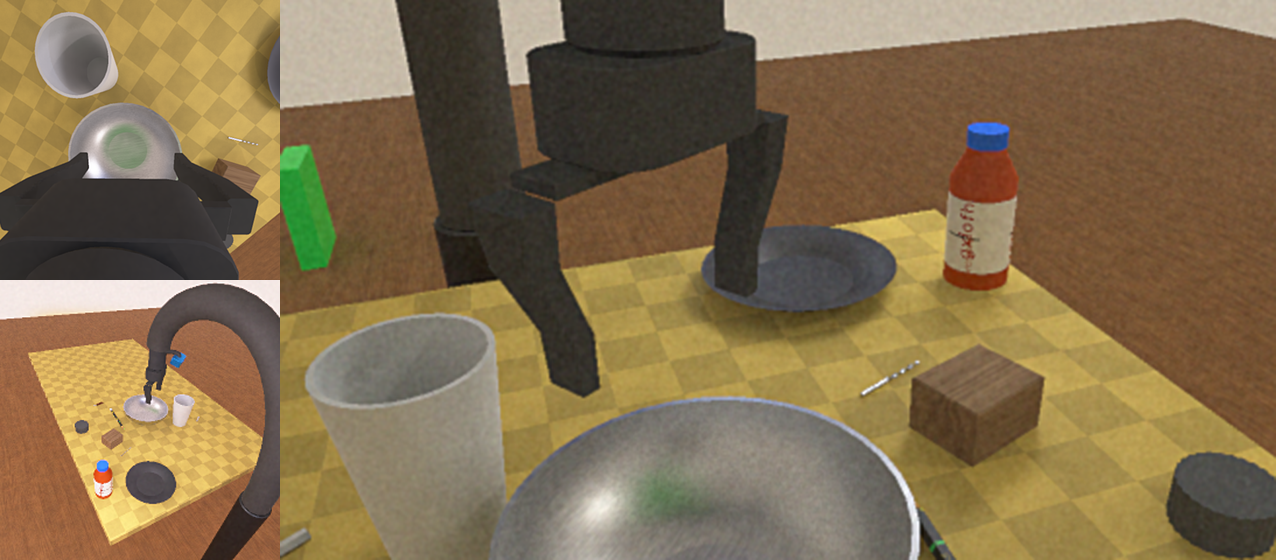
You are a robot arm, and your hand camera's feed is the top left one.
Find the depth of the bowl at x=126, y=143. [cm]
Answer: Around 29 centimeters.
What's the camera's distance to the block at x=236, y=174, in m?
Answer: Close to 0.27 meters.
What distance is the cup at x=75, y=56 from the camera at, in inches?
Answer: Depth: 9 inches.
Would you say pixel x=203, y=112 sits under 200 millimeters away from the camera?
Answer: no
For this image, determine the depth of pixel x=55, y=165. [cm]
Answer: It's about 31 centimeters away.
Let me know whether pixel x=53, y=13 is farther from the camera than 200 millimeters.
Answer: yes
